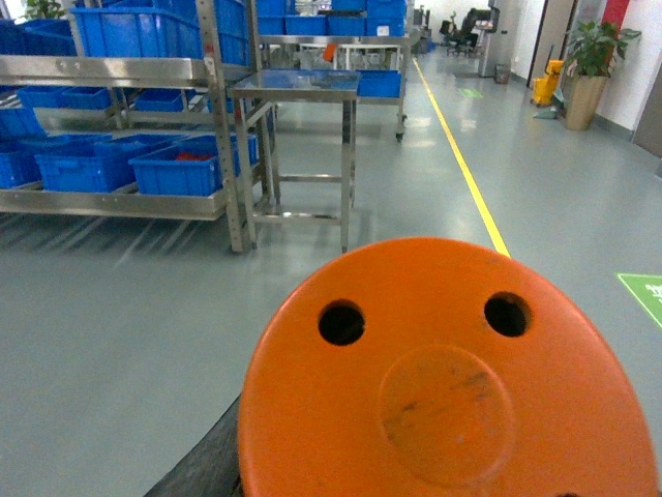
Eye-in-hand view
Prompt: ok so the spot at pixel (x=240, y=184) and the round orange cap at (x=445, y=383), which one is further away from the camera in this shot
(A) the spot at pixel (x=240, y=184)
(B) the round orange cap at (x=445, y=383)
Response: (A)

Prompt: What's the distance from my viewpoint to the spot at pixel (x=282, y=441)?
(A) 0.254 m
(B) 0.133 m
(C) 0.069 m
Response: (C)

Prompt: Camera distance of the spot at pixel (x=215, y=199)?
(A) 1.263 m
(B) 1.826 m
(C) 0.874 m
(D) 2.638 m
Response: (B)

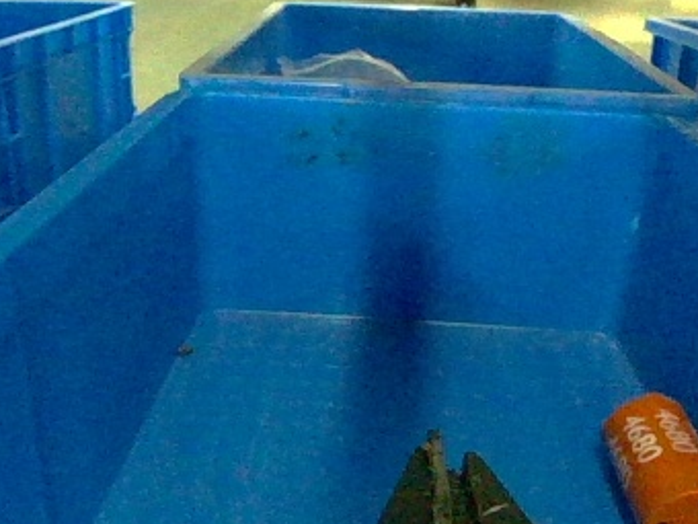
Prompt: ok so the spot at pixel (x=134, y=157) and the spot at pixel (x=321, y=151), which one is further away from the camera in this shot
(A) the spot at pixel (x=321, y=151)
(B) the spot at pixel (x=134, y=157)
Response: (A)

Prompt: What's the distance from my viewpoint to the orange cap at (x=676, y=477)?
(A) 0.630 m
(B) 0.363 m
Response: (B)

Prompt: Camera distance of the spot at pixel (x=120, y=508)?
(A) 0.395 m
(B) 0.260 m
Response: (A)

